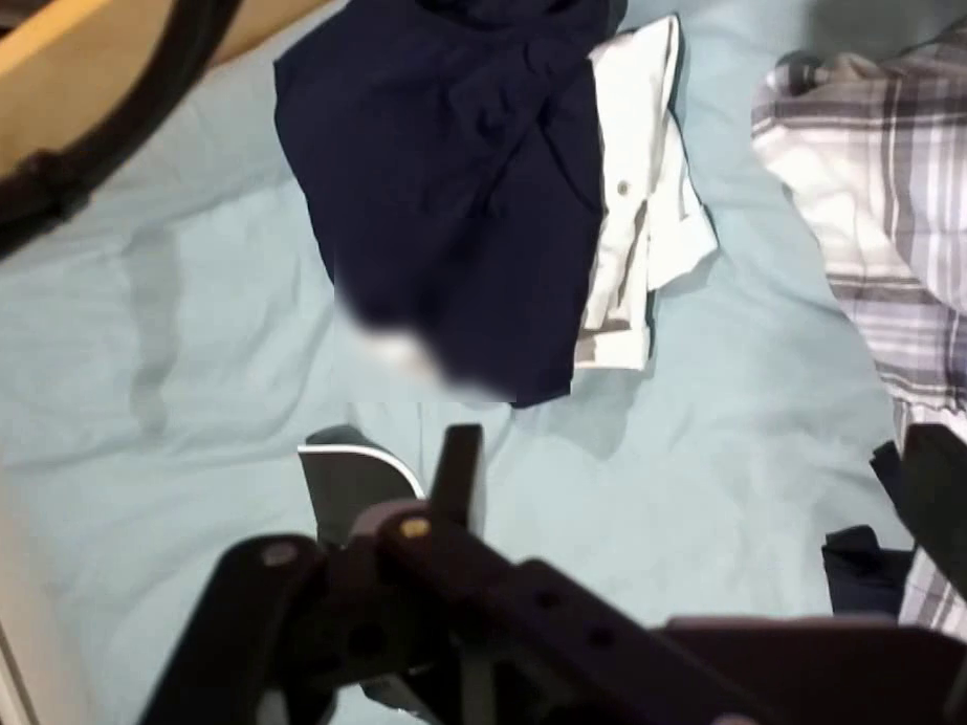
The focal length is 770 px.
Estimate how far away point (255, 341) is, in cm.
70.3
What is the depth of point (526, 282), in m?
0.46
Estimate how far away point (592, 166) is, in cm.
44.9
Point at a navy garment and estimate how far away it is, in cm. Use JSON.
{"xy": [435, 111], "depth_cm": 43.6}
